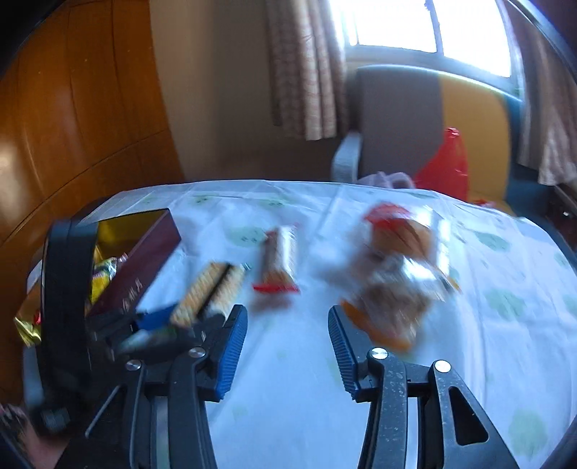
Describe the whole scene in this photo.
A black robotic gripper reaches over a table covered with a pale patterned cloth, where several packaged food items and a dark box are set out. Behind the table are a seat with grey and yellow sections, a curtain and a bright window. A curved brown panel stands on the left.
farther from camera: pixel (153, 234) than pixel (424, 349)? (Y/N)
Y
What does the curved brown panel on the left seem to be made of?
It seems to be made of wood or a wood-look material.
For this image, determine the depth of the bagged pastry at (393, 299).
Estimated at 15.1cm.
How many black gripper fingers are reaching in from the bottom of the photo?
Two fingers
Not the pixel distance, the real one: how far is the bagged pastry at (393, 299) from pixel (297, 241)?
About 14.4cm apart.
